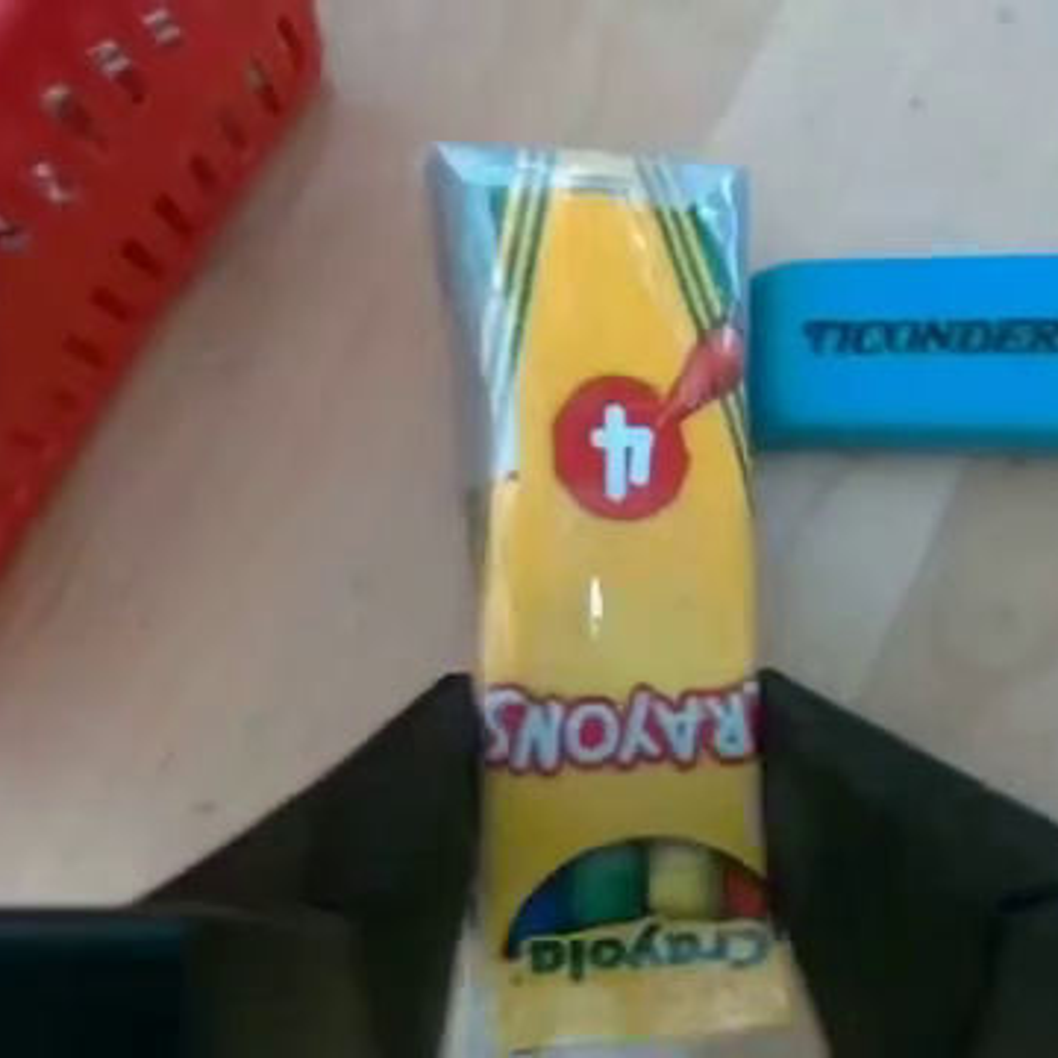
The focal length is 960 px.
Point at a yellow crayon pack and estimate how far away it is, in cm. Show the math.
Pixel: (615, 559)
Opposite edges: (480, 602), (752, 583)
Apparent span = sqrt((752 - 480)^2 + (602 - 583)^2) = 273 px
Real span ≈ 2.6 cm
Distance from the camera = focal length * real span / apparent span = 960 * 2.6 / 273 = 9.1 cm
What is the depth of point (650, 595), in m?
0.09
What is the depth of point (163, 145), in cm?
10.9
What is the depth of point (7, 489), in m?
0.12
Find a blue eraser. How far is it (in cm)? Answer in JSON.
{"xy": [1003, 348], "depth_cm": 10.1}
